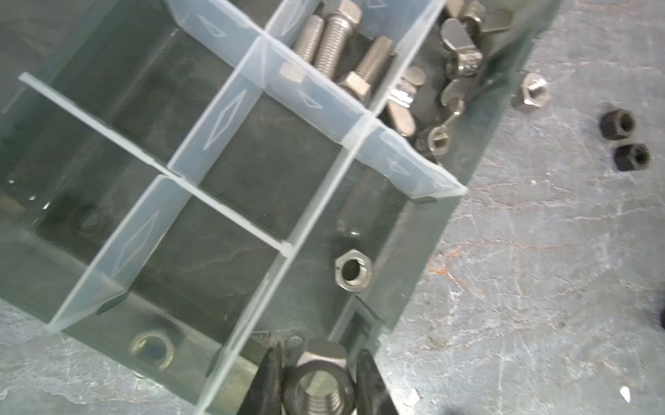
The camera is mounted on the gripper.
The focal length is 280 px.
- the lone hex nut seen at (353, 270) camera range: 18.0cm.
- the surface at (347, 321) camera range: 17.0cm.
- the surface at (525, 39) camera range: 17.2cm.
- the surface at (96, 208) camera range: 15.2cm.
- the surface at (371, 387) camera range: 7.5cm.
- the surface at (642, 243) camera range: 24.9cm.
